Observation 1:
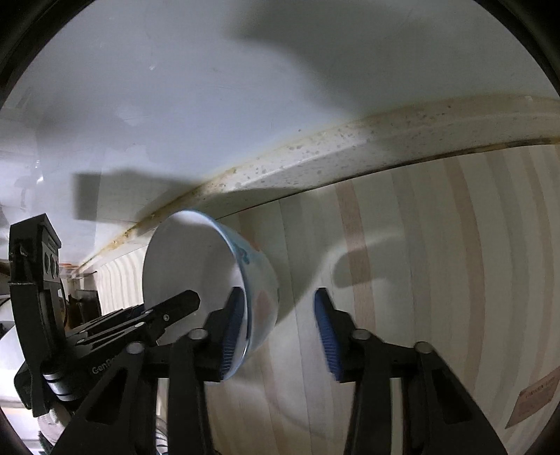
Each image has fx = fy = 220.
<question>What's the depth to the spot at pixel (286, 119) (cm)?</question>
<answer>9.8 cm</answer>
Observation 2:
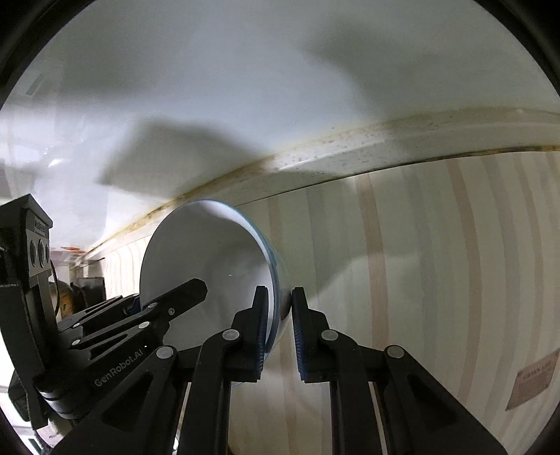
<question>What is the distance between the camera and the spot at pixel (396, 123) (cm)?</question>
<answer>11.6 cm</answer>
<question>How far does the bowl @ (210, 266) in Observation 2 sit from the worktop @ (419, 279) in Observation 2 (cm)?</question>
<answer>16.4 cm</answer>
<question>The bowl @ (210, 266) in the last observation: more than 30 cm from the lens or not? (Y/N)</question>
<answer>N</answer>
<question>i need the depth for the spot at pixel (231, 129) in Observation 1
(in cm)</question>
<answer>10.1 cm</answer>
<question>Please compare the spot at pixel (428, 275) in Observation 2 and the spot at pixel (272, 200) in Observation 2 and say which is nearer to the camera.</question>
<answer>The spot at pixel (428, 275) in Observation 2</answer>
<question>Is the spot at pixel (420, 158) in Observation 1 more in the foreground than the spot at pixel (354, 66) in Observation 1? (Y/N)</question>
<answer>N</answer>
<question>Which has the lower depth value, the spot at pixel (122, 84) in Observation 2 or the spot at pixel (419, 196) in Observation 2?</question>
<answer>The spot at pixel (122, 84) in Observation 2</answer>
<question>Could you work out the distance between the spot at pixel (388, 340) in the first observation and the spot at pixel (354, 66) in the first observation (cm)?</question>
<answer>15.3 cm</answer>
